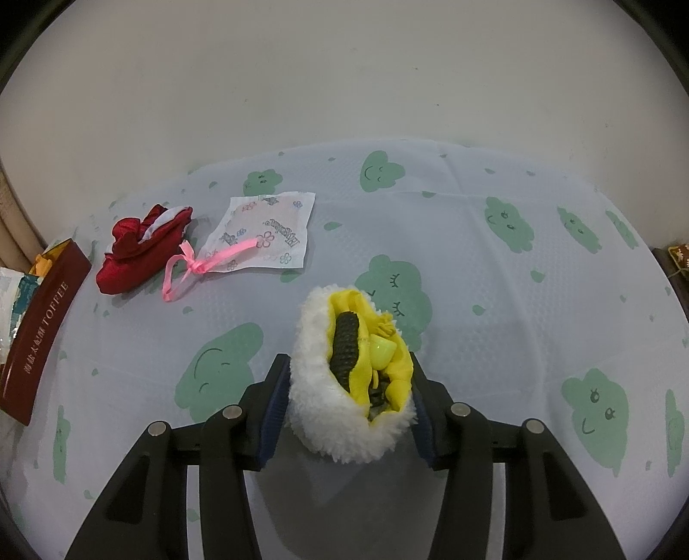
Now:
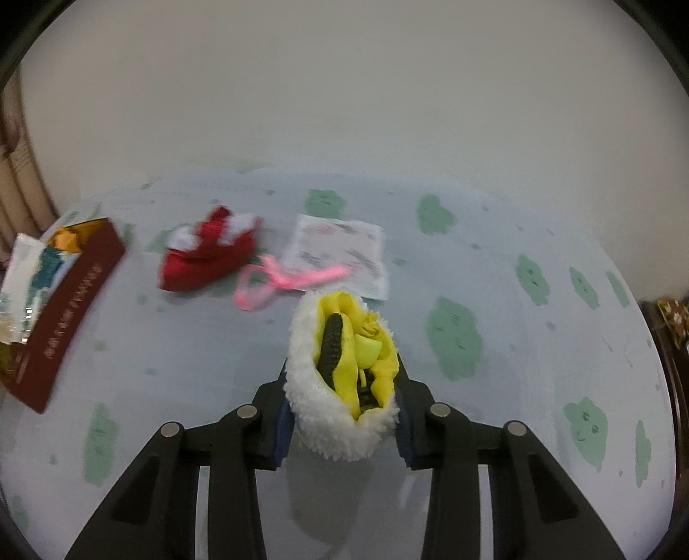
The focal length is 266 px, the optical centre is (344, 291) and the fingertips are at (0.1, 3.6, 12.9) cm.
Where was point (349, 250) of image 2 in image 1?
[267, 221]
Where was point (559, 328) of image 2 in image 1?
[549, 278]
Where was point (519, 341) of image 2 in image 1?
[488, 299]
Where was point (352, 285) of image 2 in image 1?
[264, 257]
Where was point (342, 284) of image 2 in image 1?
[255, 258]
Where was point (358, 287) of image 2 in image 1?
[271, 258]
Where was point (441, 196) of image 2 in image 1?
[390, 151]
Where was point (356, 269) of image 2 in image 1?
[270, 239]
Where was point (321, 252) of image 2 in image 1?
[239, 228]
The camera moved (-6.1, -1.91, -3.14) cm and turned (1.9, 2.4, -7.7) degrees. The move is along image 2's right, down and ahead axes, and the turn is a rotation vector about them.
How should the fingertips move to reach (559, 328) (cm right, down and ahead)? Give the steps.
Same point in image 1: (549, 278)
Lens distortion: too large to triangulate
Estimated depth ≈ 18.2 cm
Right of the camera ≈ 19.6 cm
Down from the camera ≈ 3.4 cm
From the fingertips = (right, down, depth) - fingertips = (19.6, 3.4, 18.2) - (0.1, 3.6, 12.9) = (19.5, -0.2, 5.3) cm
Would closing now pinch that exact spot? no
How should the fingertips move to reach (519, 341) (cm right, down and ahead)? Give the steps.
Same point in image 1: (488, 299)
Lens distortion: too large to triangulate
Estimated depth ≈ 17.5 cm
Right of the camera ≈ 13.9 cm
Down from the camera ≈ 4.0 cm
From the fingertips = (right, down, depth) - fingertips = (13.9, 4.0, 17.5) - (0.1, 3.6, 12.9) = (13.8, 0.4, 4.6) cm
Would closing now pinch that exact spot? no
